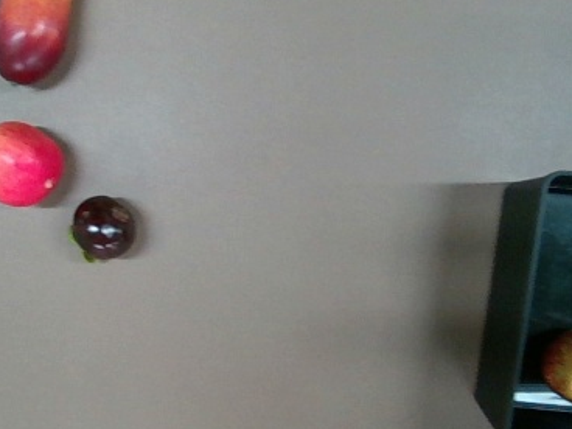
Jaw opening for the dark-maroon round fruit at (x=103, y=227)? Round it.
around 6cm
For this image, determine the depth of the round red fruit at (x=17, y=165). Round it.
around 54cm
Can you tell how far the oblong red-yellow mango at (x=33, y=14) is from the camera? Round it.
around 53cm
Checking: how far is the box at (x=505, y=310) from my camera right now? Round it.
around 53cm
